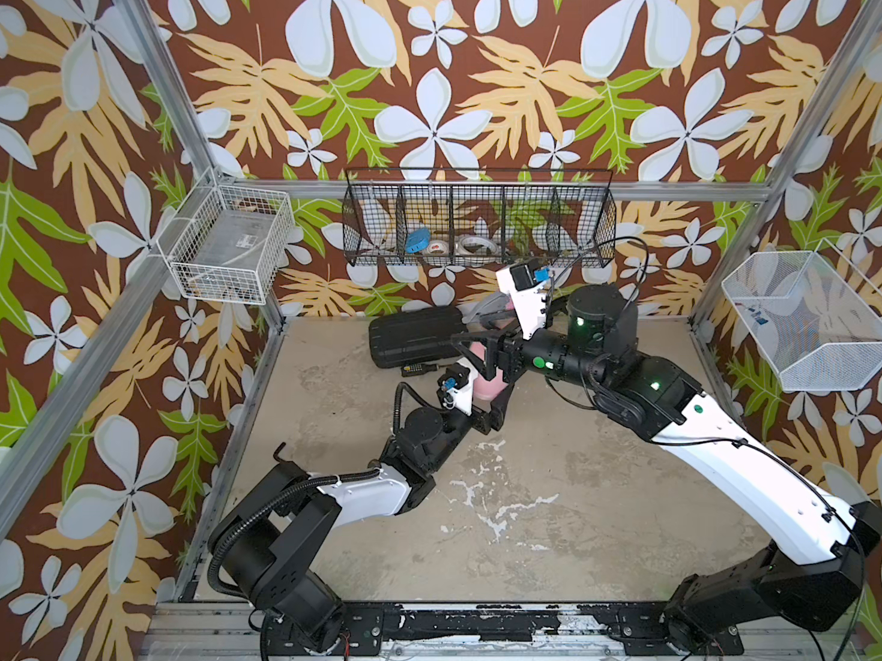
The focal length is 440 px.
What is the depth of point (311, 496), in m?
0.502
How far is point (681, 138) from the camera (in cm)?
88.3
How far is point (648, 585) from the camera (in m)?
0.808
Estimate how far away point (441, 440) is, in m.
0.638
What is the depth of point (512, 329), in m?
0.545
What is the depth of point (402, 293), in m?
1.206
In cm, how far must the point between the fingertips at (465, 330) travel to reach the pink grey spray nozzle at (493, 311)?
6.0
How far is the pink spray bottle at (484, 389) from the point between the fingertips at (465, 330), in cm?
16.3
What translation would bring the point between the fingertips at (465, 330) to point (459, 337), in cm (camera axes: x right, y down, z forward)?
-0.9, 1.3, -4.2
